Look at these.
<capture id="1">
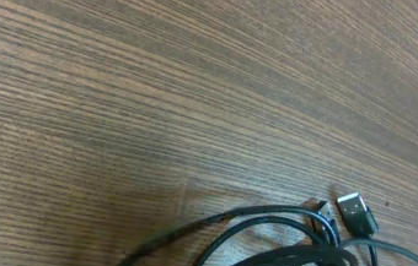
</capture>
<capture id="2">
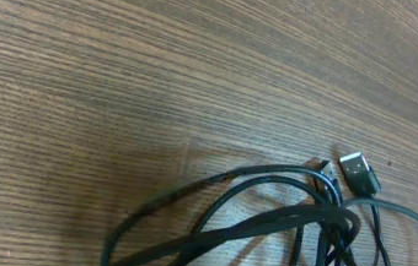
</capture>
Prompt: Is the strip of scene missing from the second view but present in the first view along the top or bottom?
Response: top

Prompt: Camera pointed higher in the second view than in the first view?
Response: no

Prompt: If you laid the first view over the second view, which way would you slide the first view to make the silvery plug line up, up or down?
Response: up

